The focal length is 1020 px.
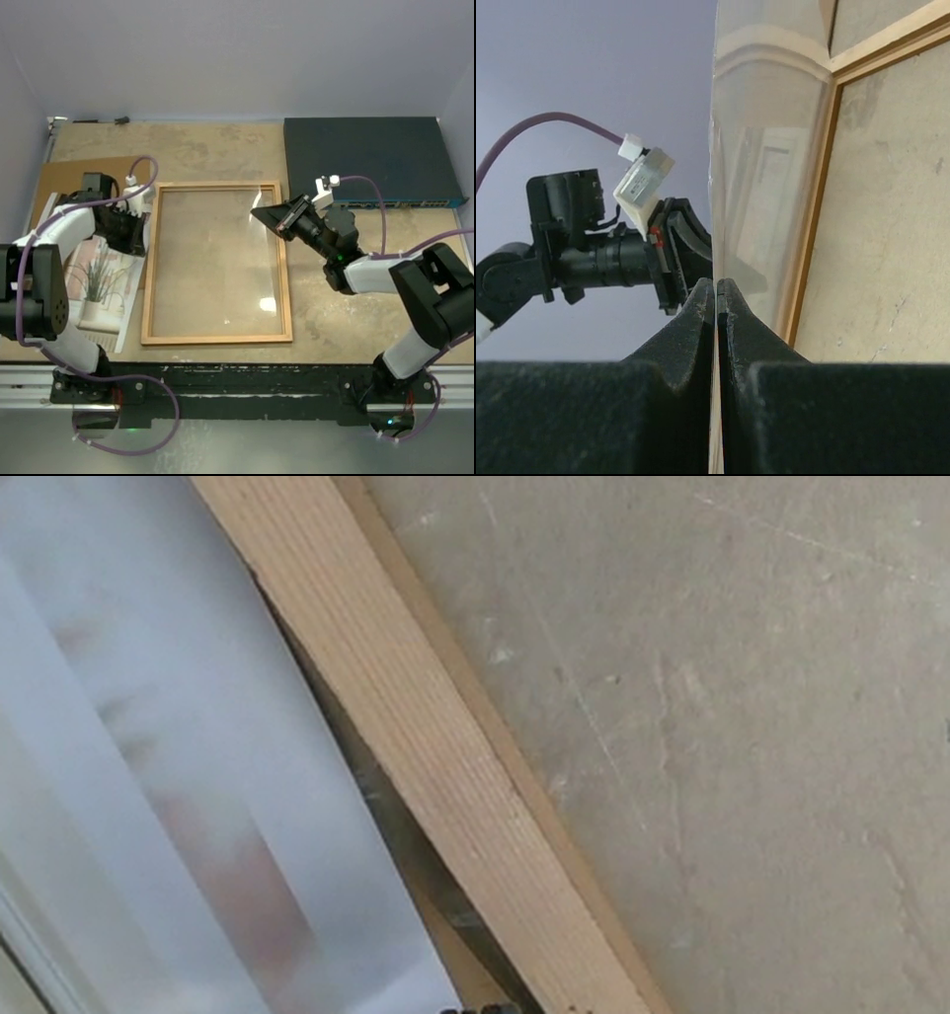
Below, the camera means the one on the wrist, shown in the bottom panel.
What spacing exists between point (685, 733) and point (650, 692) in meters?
0.01

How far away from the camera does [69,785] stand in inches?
5.15

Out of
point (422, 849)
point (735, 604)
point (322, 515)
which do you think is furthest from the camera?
point (735, 604)

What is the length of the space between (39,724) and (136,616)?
0.058 ft

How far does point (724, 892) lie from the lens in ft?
0.60

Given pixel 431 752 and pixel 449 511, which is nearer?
pixel 431 752

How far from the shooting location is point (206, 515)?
0.13 m

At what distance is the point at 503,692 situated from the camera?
16.3cm

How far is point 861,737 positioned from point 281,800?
0.10m

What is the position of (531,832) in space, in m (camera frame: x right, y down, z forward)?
(0.008, 0.012, 0.141)

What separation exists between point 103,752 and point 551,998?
71 millimetres

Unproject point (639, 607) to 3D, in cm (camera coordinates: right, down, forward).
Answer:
(2.6, -2.2, 16.5)

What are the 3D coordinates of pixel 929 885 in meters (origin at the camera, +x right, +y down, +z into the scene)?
(0.089, 0.027, 0.193)

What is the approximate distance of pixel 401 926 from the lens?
0.481 ft

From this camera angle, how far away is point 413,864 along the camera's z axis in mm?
145

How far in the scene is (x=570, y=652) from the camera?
0.538ft

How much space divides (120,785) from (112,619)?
0.068ft

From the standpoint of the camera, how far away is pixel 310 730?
5.39 inches

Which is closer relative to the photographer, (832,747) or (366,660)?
(366,660)

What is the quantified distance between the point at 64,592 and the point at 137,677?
0.01 m

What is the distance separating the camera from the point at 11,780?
12.9 cm

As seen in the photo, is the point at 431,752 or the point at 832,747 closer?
the point at 431,752

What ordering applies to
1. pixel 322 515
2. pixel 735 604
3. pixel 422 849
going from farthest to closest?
1. pixel 735 604
2. pixel 422 849
3. pixel 322 515
